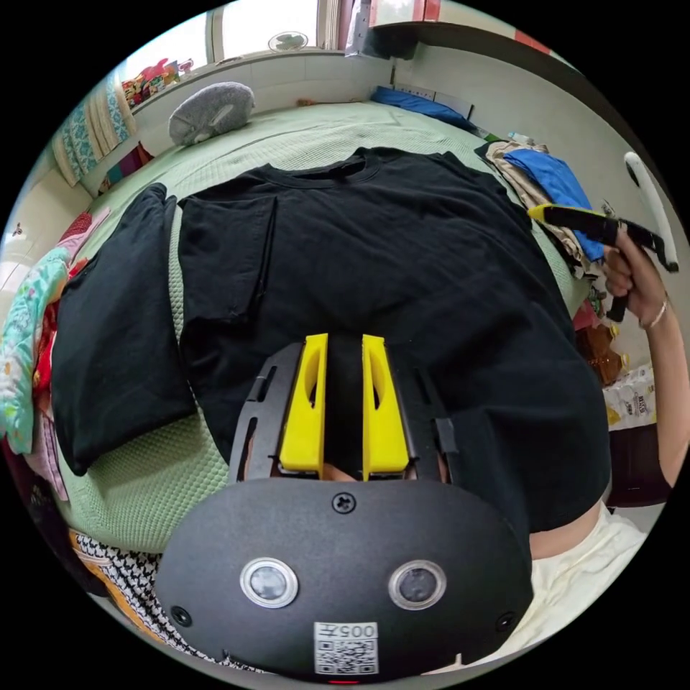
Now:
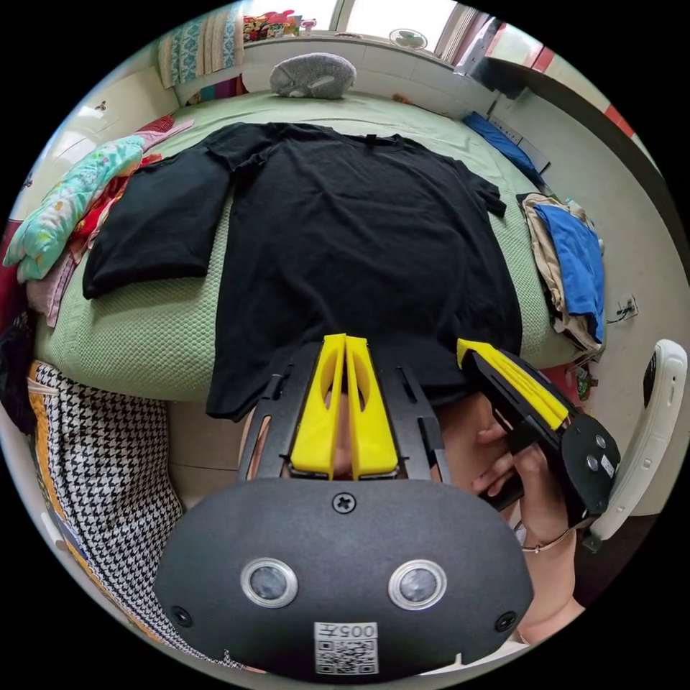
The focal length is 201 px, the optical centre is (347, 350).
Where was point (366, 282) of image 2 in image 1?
[422, 334]
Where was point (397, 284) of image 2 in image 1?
[456, 317]
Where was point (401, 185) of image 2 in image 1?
[376, 182]
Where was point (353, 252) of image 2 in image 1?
[384, 297]
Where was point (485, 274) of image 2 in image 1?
[516, 255]
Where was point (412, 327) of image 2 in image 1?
[492, 363]
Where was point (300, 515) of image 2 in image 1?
on the gripper
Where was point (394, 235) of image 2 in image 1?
[414, 249]
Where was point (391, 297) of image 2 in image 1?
[458, 339]
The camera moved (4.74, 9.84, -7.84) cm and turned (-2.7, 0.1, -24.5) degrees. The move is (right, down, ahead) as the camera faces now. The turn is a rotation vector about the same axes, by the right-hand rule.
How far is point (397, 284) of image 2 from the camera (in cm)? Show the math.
Same point in image 1: (456, 317)
Lens distortion: too large to triangulate
Depth ≈ 26.6 cm
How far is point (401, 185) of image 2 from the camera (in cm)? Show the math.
Same point in image 1: (376, 182)
Lens distortion: too large to triangulate
Depth ≈ 32.6 cm
